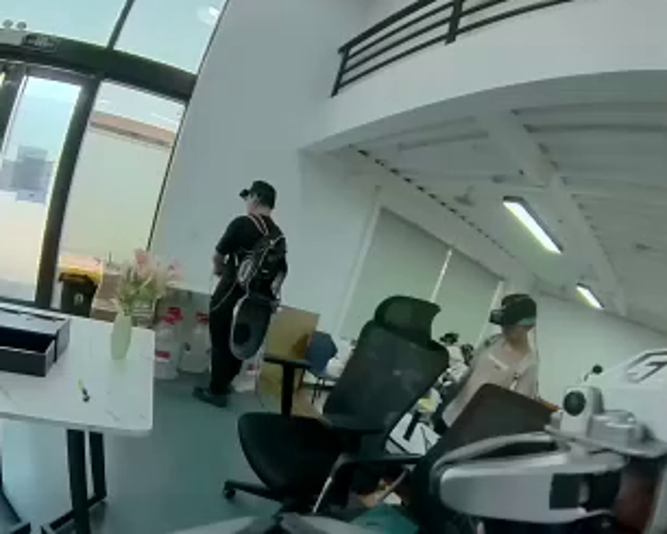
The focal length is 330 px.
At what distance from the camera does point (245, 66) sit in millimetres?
3244

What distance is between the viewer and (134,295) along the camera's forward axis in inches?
29.33

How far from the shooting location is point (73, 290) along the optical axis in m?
2.464

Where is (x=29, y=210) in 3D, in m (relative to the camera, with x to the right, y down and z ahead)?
(-2.866, -0.747, 2.479)

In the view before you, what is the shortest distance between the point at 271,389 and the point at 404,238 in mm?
2705

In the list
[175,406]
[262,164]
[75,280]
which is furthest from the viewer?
[262,164]

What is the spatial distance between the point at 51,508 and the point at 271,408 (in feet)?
6.189

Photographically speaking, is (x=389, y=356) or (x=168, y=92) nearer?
(x=389, y=356)

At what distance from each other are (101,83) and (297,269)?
2841 millimetres

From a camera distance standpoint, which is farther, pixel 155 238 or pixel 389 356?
pixel 155 238

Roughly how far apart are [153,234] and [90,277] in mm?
743

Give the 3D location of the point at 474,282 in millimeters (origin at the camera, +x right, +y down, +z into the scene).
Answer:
(2286, 182, 5348)

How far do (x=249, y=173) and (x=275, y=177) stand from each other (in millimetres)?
285

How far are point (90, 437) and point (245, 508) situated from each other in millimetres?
803

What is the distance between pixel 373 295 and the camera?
4.413 metres

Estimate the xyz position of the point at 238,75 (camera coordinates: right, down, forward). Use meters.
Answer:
(-0.886, -2.001, 3.227)

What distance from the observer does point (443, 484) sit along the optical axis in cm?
14.7

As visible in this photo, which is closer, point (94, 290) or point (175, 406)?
point (175, 406)

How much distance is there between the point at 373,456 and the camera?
968 millimetres

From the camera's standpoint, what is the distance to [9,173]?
2.350 metres

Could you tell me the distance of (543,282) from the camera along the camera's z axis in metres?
5.189

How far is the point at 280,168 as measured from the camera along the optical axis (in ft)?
11.608

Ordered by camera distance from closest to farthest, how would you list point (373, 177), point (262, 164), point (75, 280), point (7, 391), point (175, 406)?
point (7, 391)
point (175, 406)
point (75, 280)
point (262, 164)
point (373, 177)
